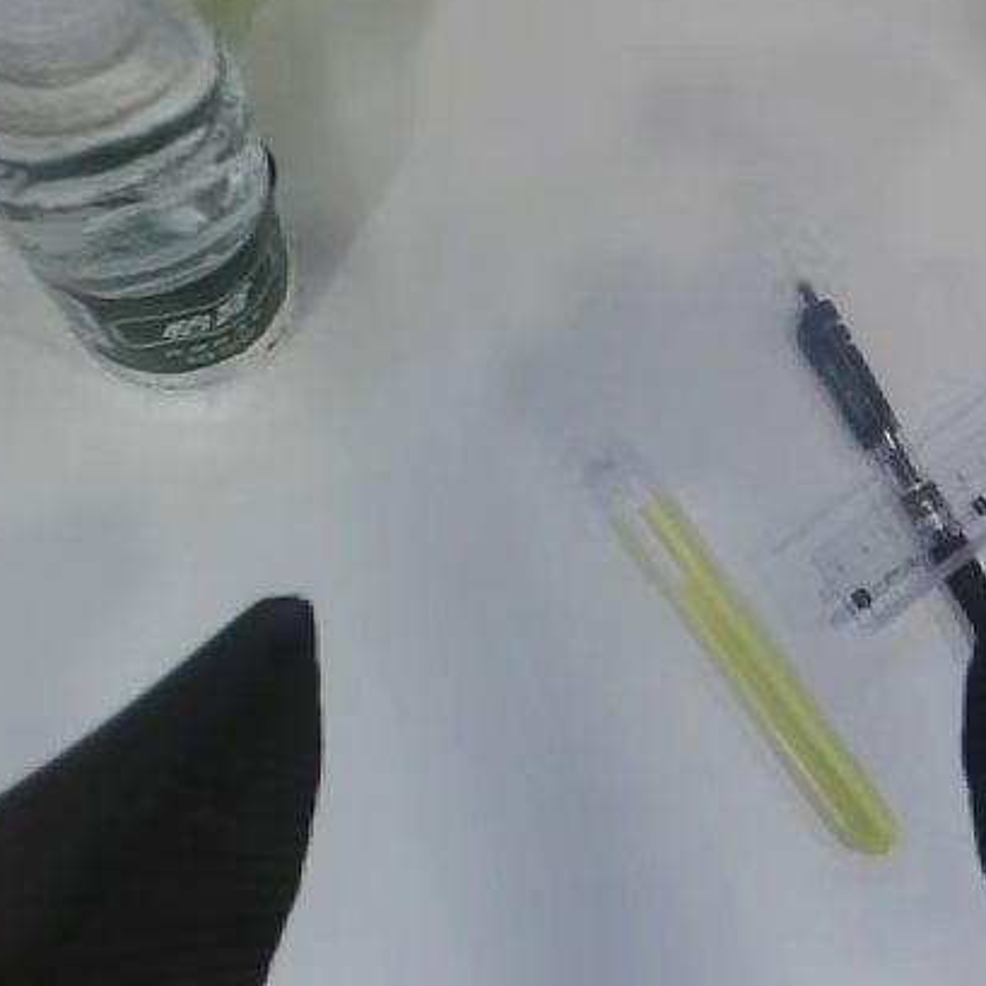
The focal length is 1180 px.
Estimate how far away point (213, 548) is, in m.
0.329
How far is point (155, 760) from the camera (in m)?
0.086
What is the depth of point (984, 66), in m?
0.436
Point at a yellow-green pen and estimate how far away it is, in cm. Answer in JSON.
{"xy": [652, 526], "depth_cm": 34.6}
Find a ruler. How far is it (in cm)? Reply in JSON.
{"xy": [854, 558], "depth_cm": 36.0}
